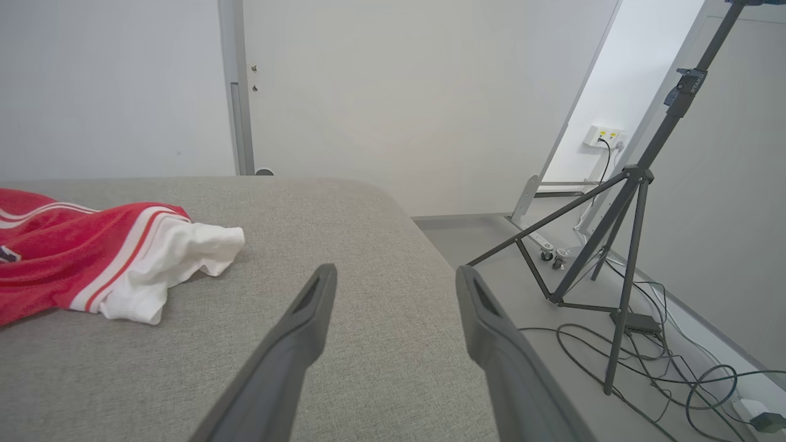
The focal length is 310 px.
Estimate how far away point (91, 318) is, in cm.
21.4
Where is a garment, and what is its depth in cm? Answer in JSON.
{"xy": [94, 261], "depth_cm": 22.0}
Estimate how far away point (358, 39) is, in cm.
64.6
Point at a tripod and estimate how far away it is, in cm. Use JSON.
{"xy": [637, 177], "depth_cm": 68.1}
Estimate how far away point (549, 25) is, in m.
0.780
